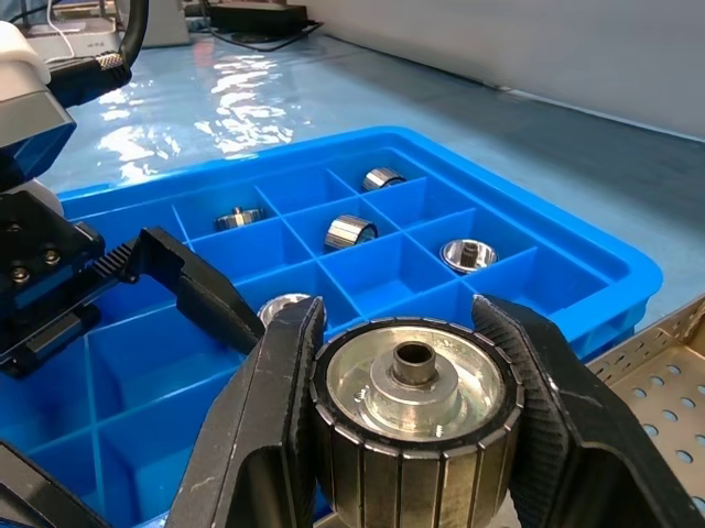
Q1. How wide is the ribbed cylinder where the fingers would close on it (centimeters)? Tell me briefly.
A1. 2.7 cm

